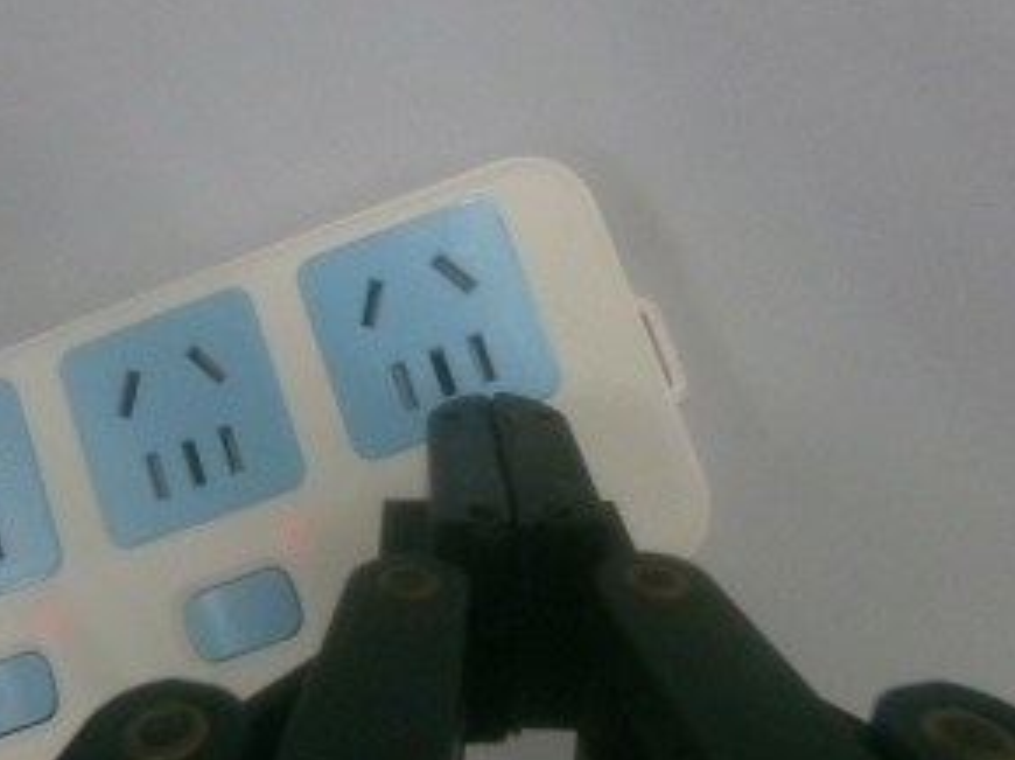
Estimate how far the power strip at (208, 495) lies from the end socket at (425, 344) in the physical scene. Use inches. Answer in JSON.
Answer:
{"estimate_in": 1.6}
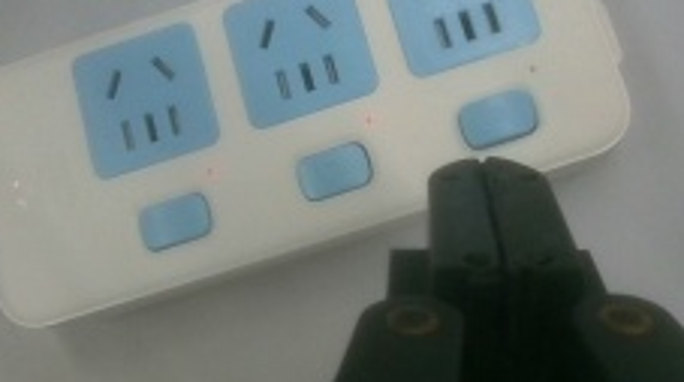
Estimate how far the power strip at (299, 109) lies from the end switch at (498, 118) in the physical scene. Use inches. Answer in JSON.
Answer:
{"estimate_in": 1.9}
